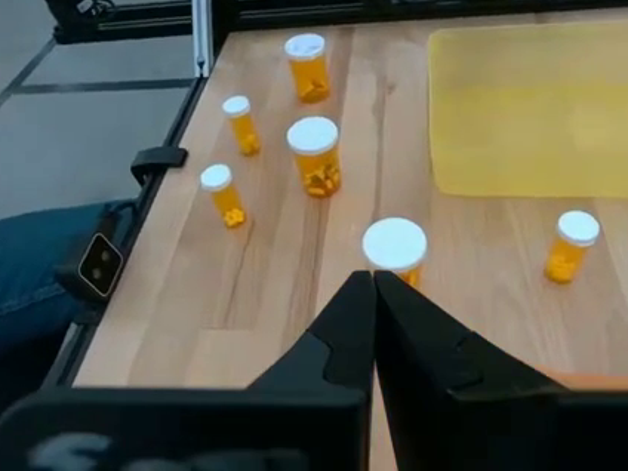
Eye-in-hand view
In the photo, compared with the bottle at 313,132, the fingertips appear lower.
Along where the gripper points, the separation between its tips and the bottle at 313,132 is 0.33 m.
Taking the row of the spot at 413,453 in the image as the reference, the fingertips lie above it.
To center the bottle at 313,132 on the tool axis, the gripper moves 0.02 m left and 0.03 m down.
